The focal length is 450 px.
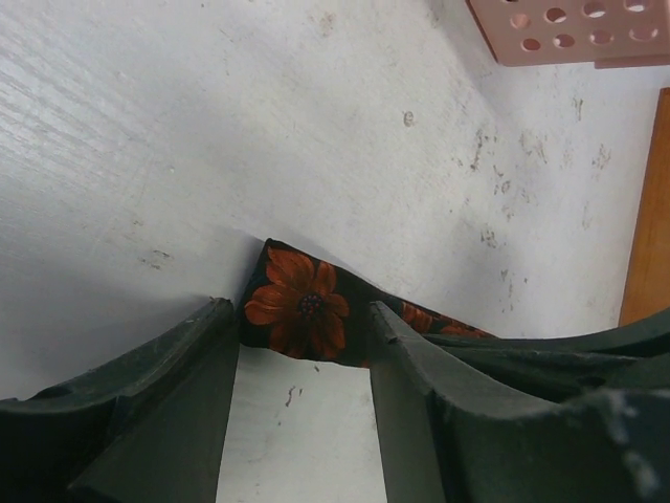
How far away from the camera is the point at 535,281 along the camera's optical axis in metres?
0.326

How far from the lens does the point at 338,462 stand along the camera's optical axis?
0.213 metres

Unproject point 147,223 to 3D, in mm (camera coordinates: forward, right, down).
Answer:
(133, -56, -8)

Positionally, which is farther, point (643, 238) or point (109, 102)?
point (643, 238)

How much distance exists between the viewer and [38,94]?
0.110m

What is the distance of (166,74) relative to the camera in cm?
13.0

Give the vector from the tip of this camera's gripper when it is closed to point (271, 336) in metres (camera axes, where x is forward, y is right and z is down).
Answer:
(0.011, -0.011, 0.011)

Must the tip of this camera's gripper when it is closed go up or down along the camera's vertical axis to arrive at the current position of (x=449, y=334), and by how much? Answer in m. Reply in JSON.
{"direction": "down", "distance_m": 0.022}

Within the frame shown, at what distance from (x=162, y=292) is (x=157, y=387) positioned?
2.69 inches

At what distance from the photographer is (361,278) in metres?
0.202

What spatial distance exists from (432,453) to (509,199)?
0.801ft

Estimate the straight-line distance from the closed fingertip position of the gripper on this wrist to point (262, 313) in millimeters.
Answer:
16

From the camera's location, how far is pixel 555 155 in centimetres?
31.3

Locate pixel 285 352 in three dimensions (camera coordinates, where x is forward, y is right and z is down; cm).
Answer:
(16.4, -1.8, 3.7)

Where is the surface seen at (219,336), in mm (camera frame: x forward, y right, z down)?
(119, -31, 23)

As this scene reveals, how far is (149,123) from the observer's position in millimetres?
129

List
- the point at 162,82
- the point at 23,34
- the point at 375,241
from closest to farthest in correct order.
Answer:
the point at 23,34 < the point at 162,82 < the point at 375,241

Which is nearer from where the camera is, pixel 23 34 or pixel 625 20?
pixel 23 34

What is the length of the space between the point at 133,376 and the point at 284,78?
0.115m

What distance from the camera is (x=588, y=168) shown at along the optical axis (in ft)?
1.171

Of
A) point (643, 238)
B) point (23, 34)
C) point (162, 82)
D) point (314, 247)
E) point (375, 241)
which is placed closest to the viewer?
point (23, 34)

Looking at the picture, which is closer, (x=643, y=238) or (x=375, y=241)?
(x=375, y=241)

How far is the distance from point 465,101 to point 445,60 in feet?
0.083

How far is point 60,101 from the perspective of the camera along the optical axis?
113 millimetres

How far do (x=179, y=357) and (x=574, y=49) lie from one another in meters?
0.218

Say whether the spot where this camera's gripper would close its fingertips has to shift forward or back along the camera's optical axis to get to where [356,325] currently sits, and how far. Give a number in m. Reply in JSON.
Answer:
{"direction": "forward", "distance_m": 0.034}

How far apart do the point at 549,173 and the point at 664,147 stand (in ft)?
0.723
